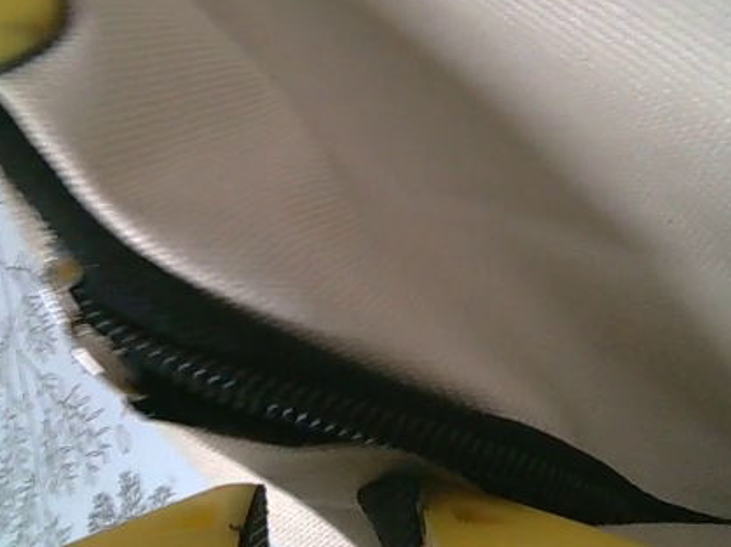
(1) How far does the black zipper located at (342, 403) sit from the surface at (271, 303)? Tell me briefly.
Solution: It's about 13 millimetres.
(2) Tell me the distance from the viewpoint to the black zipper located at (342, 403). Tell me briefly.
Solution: Estimated at 73 millimetres.
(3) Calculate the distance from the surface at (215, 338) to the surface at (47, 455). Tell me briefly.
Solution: Just about 208 millimetres.
